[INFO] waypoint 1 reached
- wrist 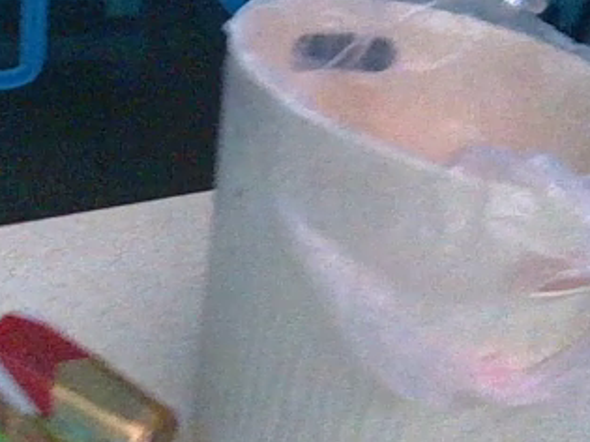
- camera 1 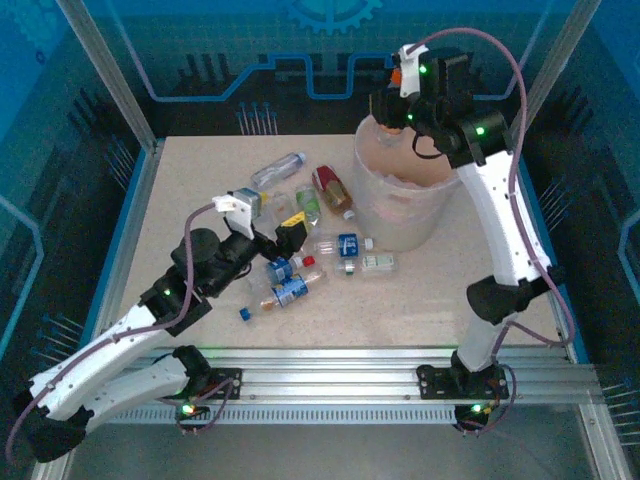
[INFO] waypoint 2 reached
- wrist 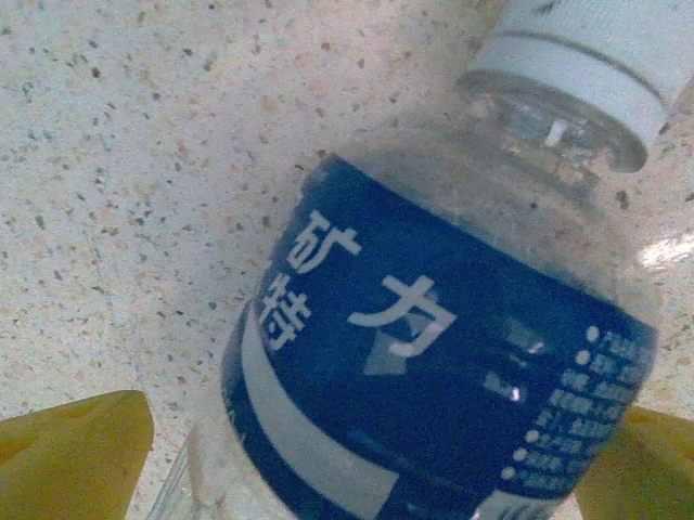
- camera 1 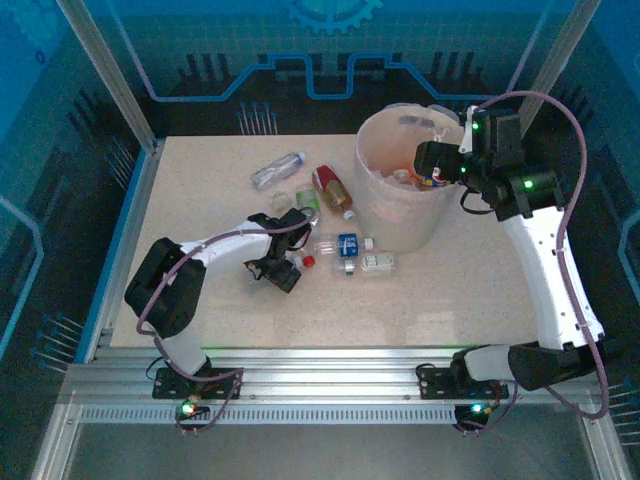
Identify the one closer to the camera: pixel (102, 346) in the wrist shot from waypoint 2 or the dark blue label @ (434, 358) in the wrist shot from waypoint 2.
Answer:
The dark blue label @ (434, 358) in the wrist shot from waypoint 2.
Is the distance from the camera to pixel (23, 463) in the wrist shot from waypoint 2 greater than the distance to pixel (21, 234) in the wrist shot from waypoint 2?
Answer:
No.
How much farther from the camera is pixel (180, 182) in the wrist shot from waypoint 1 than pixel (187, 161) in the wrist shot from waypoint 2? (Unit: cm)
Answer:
67.7 centimetres.
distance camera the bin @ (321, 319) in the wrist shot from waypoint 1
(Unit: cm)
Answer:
35.9 centimetres.
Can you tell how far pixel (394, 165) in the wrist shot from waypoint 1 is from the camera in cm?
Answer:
30.0 centimetres.
